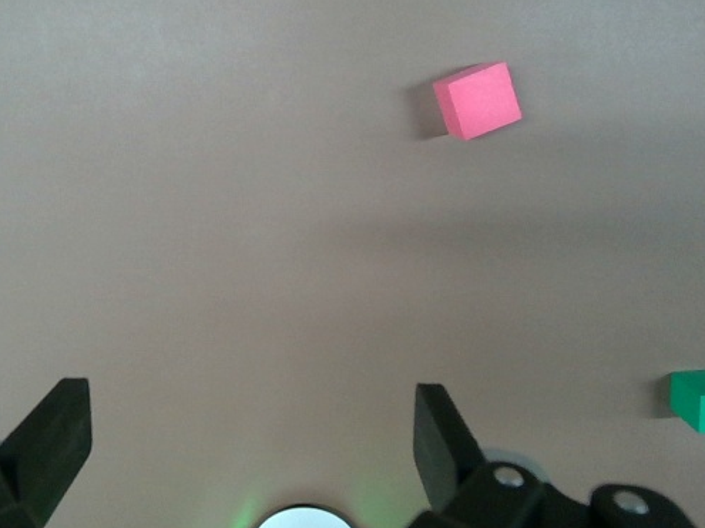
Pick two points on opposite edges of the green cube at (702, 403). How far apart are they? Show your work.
Physical size ≈ 7.2 cm
Opposite edges: (702, 370), (702, 433)
Apparent size = 433 − 370 = 63 px
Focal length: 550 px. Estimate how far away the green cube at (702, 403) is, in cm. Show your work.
Distance from the camera = focal length × physical size ÷ apparent size = 550 × 7.2 ÷ 63 = 62.9 cm
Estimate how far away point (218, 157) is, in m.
0.61
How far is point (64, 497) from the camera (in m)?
0.73
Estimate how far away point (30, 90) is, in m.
0.60
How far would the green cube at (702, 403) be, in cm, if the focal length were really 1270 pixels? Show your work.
Distance from the camera = focal length × physical size ÷ apparent size = 1270 × 7.2 ÷ 63 = 145.1 cm
